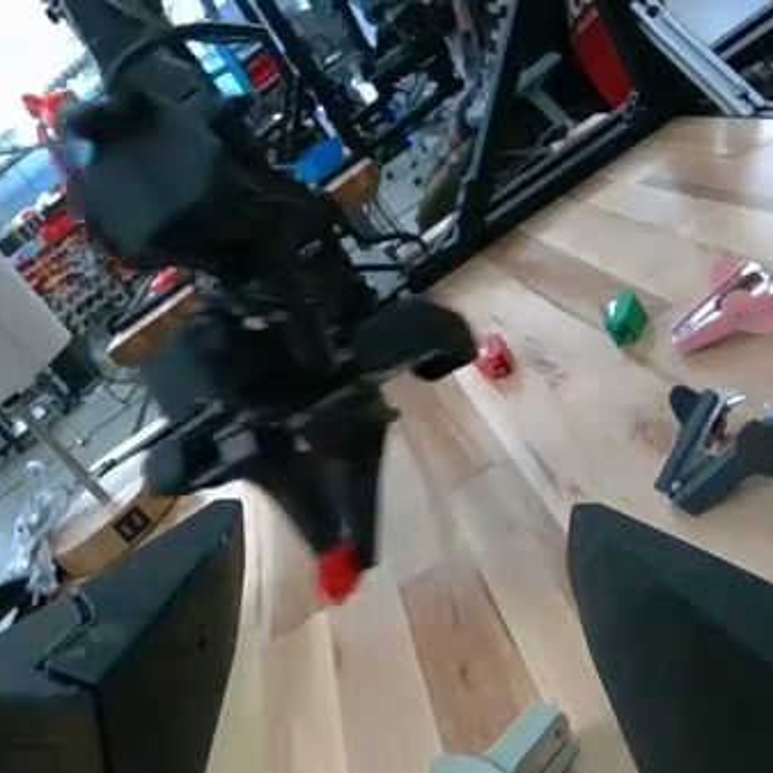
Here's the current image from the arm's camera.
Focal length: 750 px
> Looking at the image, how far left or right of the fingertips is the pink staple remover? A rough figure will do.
0.19 m right.
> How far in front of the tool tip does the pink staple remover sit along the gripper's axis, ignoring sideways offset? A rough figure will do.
Roughly 0.28 m.
